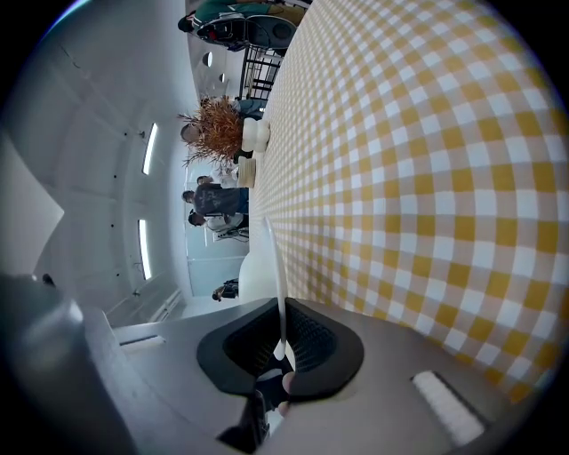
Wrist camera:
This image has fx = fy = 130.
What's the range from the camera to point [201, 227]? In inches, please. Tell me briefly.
The range from the camera to point [201, 227] is 127.1 inches.

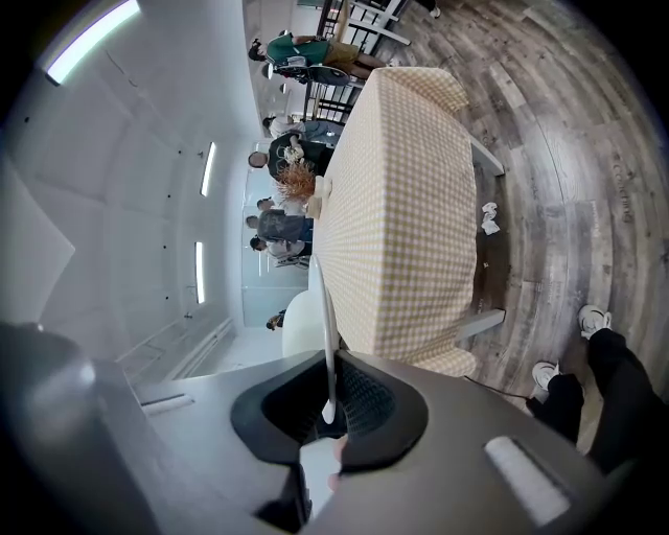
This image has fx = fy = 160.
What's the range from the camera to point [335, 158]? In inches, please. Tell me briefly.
The range from the camera to point [335, 158] is 25.4 inches.

